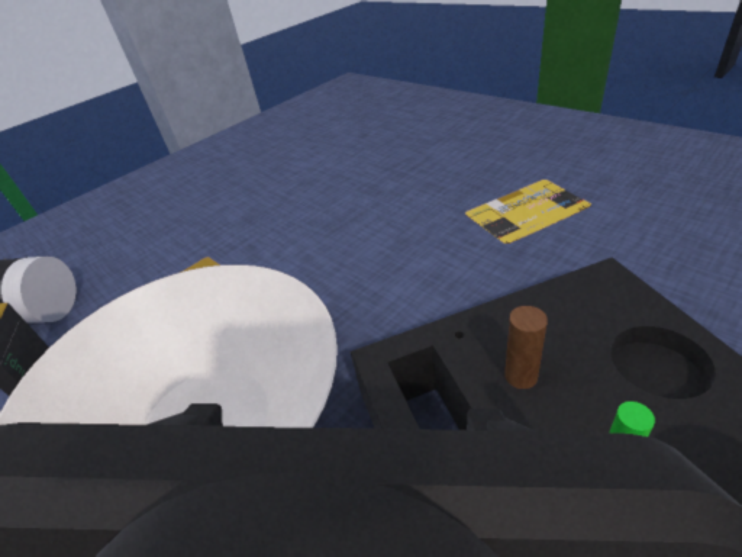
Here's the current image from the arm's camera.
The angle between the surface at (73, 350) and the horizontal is 49 deg.
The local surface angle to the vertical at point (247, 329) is 49 deg.
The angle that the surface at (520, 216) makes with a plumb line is 90 deg.
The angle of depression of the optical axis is 41 deg.
